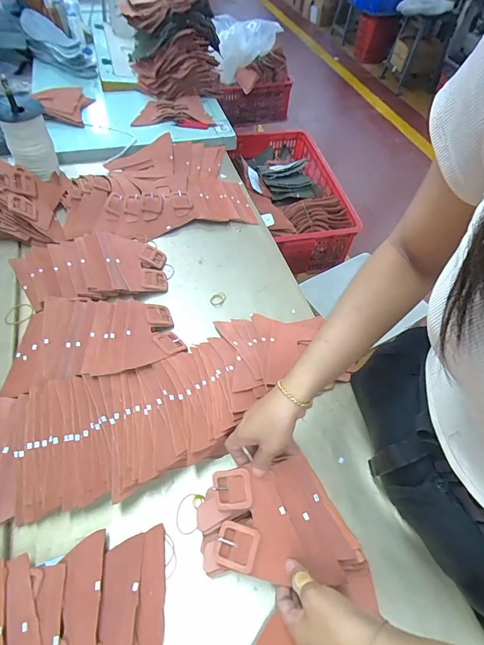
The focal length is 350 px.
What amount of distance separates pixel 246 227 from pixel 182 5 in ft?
1.958

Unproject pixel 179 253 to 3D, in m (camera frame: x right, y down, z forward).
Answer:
(-0.130, -0.144, 0.739)

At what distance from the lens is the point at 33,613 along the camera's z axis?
1.271 ft

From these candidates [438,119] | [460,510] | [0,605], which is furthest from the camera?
[0,605]

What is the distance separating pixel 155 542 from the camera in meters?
0.450

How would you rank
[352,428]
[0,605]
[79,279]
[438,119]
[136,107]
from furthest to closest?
[136,107] > [79,279] > [352,428] > [0,605] > [438,119]

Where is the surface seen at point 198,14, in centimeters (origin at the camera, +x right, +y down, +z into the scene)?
(-11.2, -80.0, 91.4)

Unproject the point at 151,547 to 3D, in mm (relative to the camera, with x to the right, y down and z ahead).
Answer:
(-115, 285, 446)

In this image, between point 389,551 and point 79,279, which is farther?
point 79,279

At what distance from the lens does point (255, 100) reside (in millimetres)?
1662

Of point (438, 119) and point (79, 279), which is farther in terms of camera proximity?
point (79, 279)

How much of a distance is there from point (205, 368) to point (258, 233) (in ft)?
1.225

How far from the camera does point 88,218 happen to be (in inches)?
30.02

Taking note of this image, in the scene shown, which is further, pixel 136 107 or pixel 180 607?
pixel 136 107

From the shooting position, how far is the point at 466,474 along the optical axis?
1.015 ft

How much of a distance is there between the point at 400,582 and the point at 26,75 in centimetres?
154.3

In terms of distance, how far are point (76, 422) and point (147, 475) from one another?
0.397 ft

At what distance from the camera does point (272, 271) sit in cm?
73.0

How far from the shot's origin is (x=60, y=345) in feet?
1.829

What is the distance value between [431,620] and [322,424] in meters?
0.260

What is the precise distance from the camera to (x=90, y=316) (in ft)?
1.954

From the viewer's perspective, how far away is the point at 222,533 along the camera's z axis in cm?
43.4

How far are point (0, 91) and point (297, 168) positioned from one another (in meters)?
0.837
